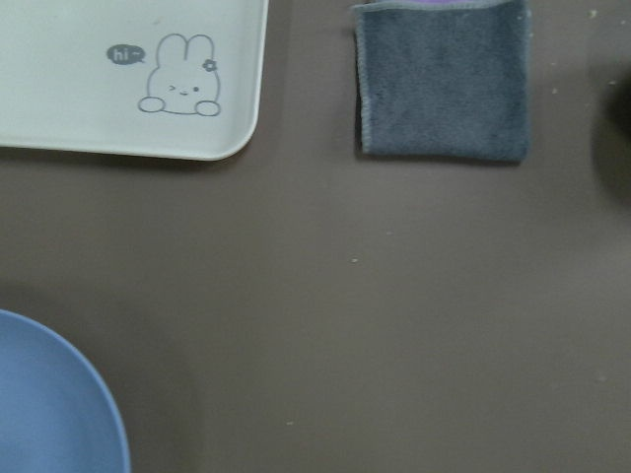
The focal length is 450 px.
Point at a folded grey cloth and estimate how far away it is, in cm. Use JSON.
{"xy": [443, 78], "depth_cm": 31.4}
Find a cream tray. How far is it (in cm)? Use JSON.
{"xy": [117, 68], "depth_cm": 32.3}
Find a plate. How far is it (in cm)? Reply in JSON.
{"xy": [60, 394], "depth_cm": 28.2}
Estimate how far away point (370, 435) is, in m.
0.292
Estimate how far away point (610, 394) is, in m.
0.291
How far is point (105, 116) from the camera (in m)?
0.318
